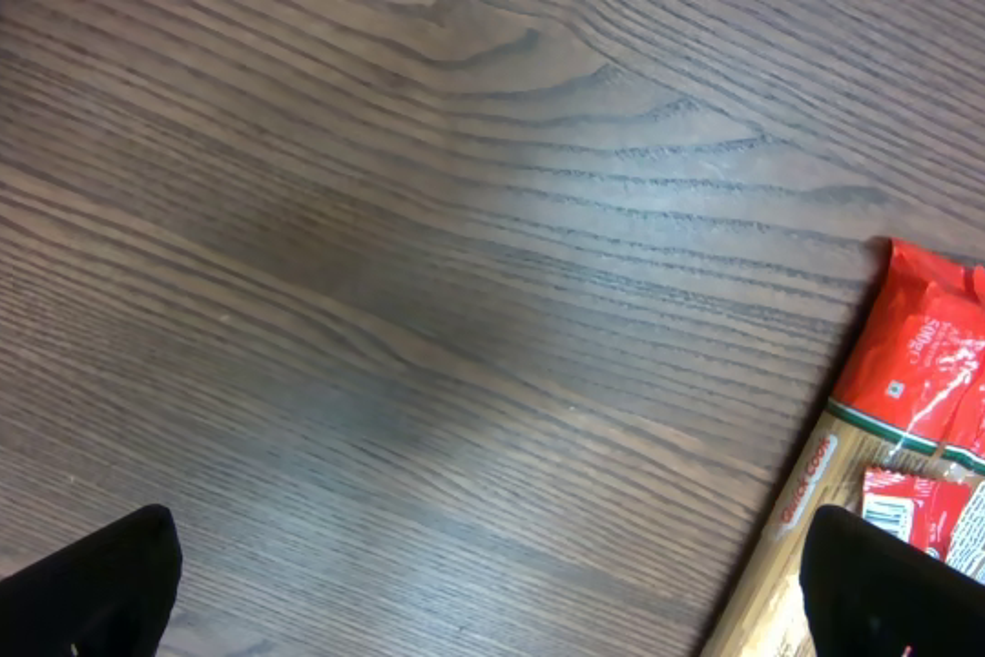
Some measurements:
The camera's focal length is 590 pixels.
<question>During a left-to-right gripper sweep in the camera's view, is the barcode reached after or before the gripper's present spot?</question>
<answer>After</answer>
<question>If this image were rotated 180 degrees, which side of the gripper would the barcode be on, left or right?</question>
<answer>Left</answer>
